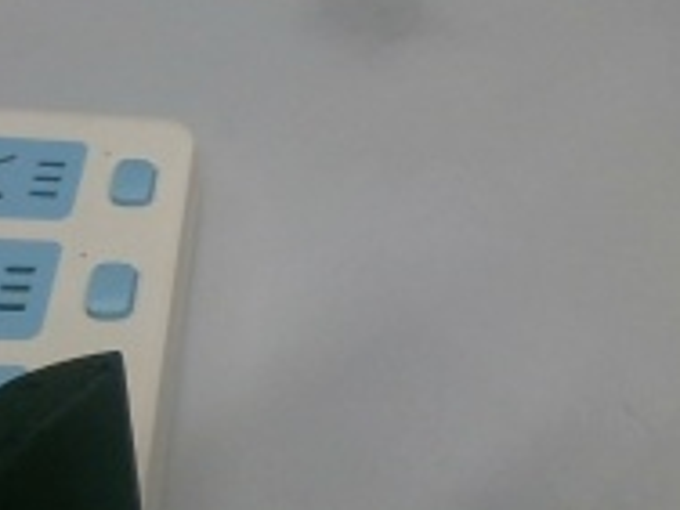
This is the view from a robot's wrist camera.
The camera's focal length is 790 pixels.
range to the power strip at pixel <12, 273> (inches)	8.9
range to the spot at pixel <37, 312> (inches)	8.6
lens-to-spot at pixel <359, 95> distance (inches)	13.2
distance from the power strip at pixel <12, 273> to the spot at pixel <475, 280> (inches)	5.7
camera-to-spot at pixel <305, 160> distance (inches)	12.1
further back: the spot at pixel <649, 399> or the spot at pixel <555, 146>	spot at pixel <555, 146>
